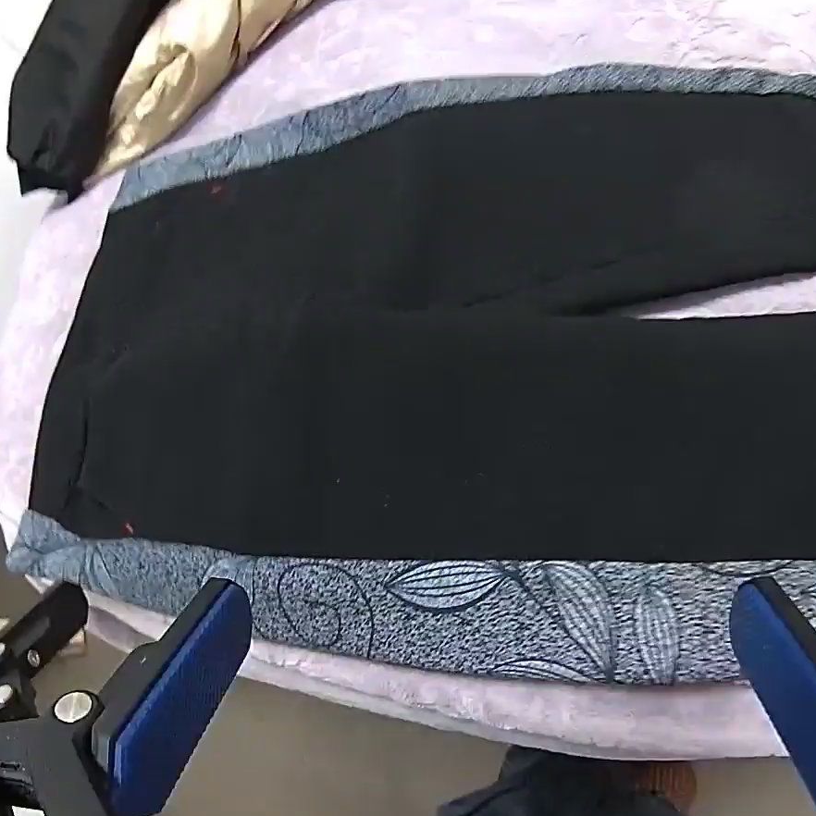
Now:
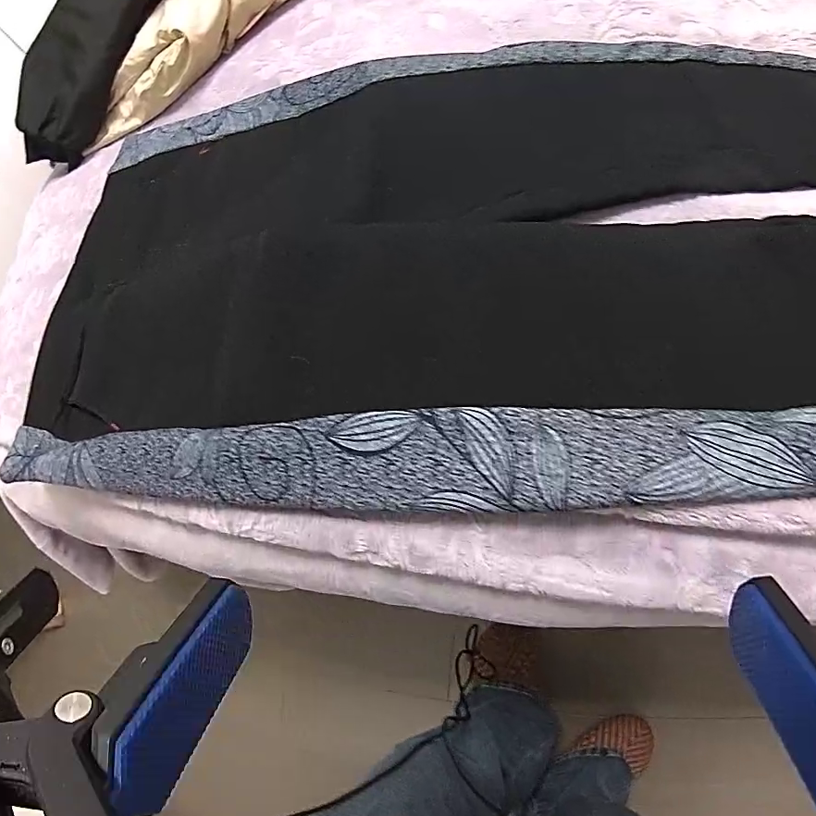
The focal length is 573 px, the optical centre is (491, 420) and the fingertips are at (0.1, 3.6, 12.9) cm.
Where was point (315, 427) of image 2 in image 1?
[371, 575]
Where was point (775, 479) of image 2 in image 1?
out of view
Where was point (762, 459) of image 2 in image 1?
out of view
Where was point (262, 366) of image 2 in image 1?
[297, 474]
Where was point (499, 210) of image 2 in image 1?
[583, 287]
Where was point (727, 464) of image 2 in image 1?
out of view
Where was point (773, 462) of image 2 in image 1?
out of view
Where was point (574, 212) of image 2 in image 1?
[672, 293]
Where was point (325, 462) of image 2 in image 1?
[384, 614]
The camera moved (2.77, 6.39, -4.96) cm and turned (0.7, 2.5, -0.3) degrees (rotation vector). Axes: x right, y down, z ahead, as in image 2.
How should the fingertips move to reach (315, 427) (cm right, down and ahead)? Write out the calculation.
In image 1: (371, 575)
Lens distortion: small
Without the rotation = (371, 575) rotated by (-0.7, -2.5, 0.3) degrees = (343, 583)
Shift in y = 583 - 427 = 156 px
Pixels from centre = 583 - 420 = 163 px
Depth = (focal length * move down - pixels from centre * move ahead) / shift = (573 * 6.39 - 163 * (-4.96)) / 156 = (3661.47 - (-808.48)) / 156 = 4469.95 / 156 = 28.7 cm
Right of the camera ≈ -9.1 cm
Down from the camera ≈ 0.4 cm
From the fingertips = (right, down, depth) - fingertips = (-9.1, 0.4, 28.7) - (0.1, 3.6, 12.9) = (-9.2, -3.2, 15.8) cm
Between the fingers? no
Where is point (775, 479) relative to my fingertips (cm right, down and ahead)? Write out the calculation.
In image 1: out of view, so can't triangulate
Depth by eye ≈ 22.4 cm
Right of the camera ≈ 12.2 cm
Down from the camera ≈ 2.6 cm
From the fingertips = (right, down, depth) - fingertips = (12.2, 2.6, 22.4) - (0.1, 3.6, 12.9) = (12.1, -1.0, 9.5) cm
Between the fingers? no
